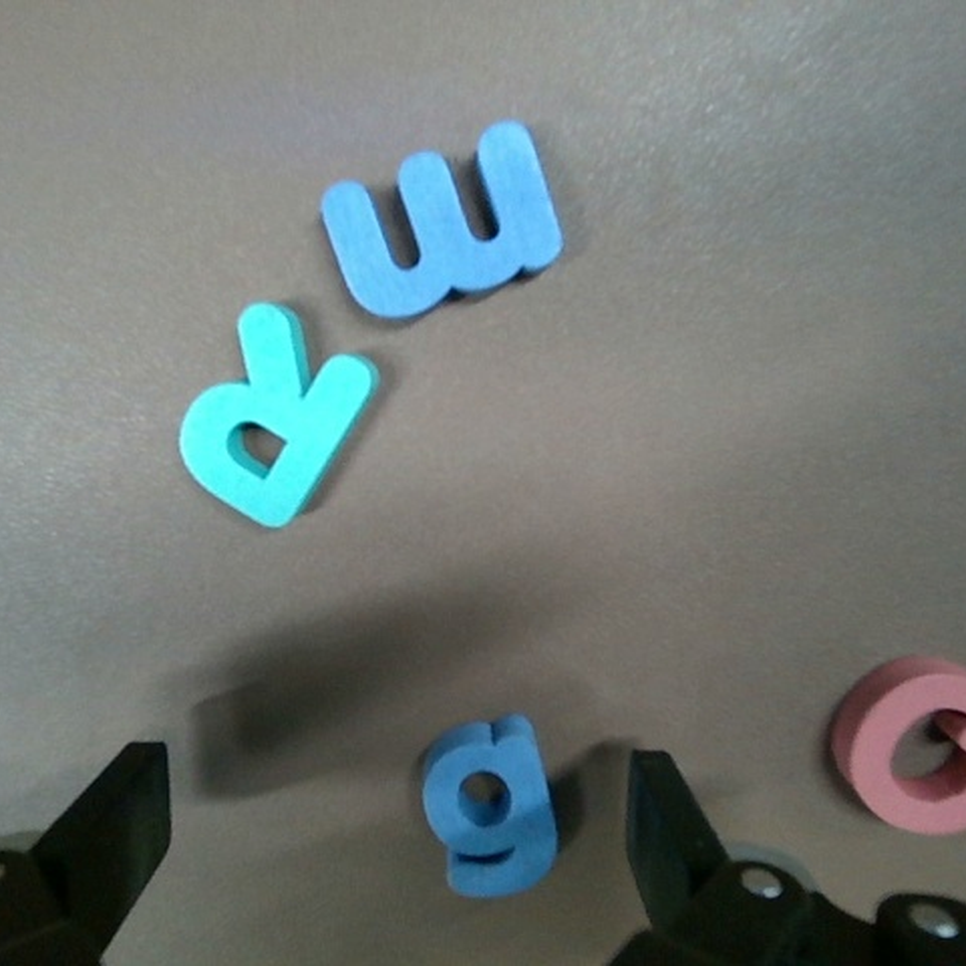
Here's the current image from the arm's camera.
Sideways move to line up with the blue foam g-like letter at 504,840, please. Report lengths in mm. With respect to the gripper tips, the lateral displacement of the blue foam g-like letter at 504,840 is 21 mm to the right.
